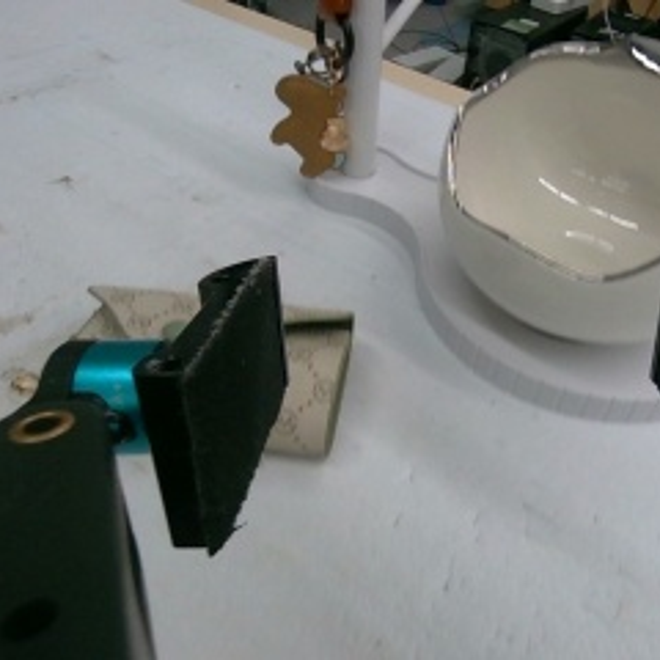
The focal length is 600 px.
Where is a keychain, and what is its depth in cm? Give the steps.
Pixel: (312, 89)
Opposite edges: (276, 86), (345, 90)
Size in pixels = √((345 − 276)² + (90 − 86)²) = 69 px
Real size ≈ 3.4 cm
Depth = focal length × real size ÷ size in pixels = 600 × 3.4 ÷ 69 = 29.6 cm
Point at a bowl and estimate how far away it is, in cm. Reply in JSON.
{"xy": [611, 169], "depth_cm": 29.0}
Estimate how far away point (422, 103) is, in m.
0.45
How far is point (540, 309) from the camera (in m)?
0.23
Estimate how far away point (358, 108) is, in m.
0.32
